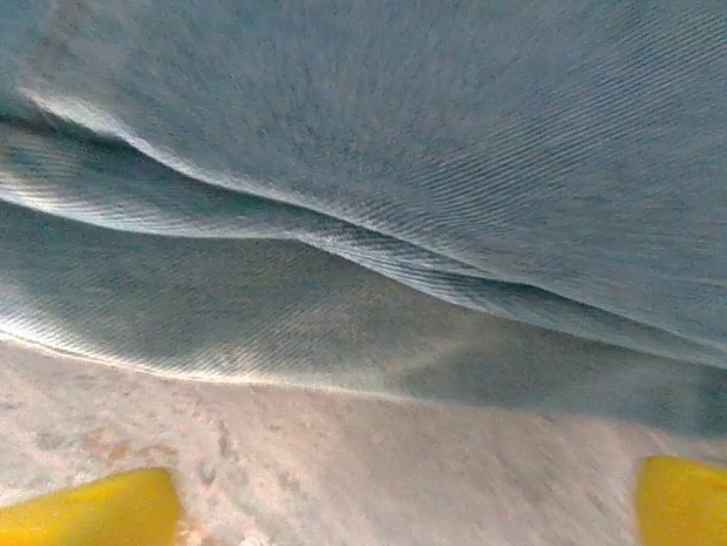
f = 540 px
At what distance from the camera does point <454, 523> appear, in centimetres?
15
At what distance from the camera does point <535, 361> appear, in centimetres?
14
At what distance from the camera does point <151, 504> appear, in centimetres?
9
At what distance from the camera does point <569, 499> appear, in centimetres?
15
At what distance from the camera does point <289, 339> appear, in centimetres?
13
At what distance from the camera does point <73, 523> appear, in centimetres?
7
